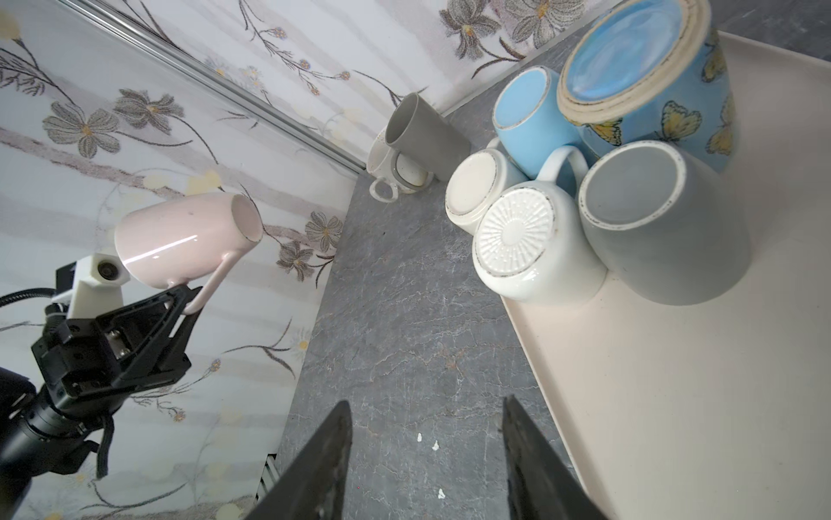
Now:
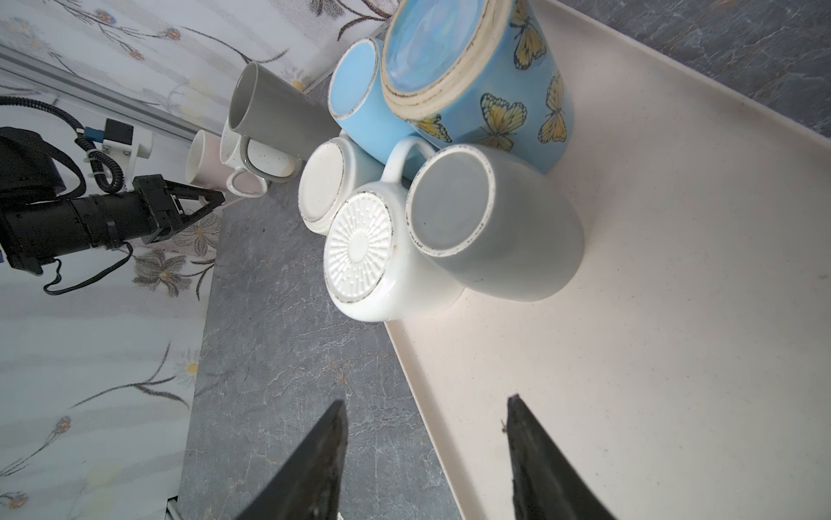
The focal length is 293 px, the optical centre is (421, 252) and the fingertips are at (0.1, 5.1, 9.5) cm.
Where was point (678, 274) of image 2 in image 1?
out of view
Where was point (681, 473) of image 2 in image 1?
out of view
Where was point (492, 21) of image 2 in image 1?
[689, 41]
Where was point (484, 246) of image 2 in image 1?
[665, 224]
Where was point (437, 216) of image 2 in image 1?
[614, 199]
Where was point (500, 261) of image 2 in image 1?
[673, 245]
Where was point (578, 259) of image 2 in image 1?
[744, 267]
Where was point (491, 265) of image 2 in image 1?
[662, 248]
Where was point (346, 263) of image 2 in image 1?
[499, 246]
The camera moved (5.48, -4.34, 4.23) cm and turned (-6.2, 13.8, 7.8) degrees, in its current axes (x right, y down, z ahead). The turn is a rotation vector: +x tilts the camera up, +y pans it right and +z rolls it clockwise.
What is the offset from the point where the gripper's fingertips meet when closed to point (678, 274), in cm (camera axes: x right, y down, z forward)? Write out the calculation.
Same point in image 1: out of view, so can't triangulate
Depth ~ 15.8 cm
Right of the camera = (x - centre x) * depth / focal length = (678 - 421) * 15.8 / 293 = 13.9 cm
Down from the camera = (y - centre y) * depth / focal length = (274 - 252) * 15.8 / 293 = 1.2 cm
From the fingertips = (right, down, depth) - fingertips = (13.9, 1.2, 15.8) - (0.1, 5.1, 9.5) = (13.8, -3.9, 6.3) cm
Between the fingers? no
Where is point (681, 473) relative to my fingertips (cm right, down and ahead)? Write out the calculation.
Same point in image 1: out of view, so can't triangulate
Depth ~ 14.5 cm
Right of the camera ~ 12.9 cm
Down from the camera ~ 10.3 cm
From the fingertips = (right, down, depth) - fingertips = (12.9, 10.3, 14.5) - (0.1, 5.1, 9.5) = (12.8, 5.2, 5.0) cm
Between the fingers? no
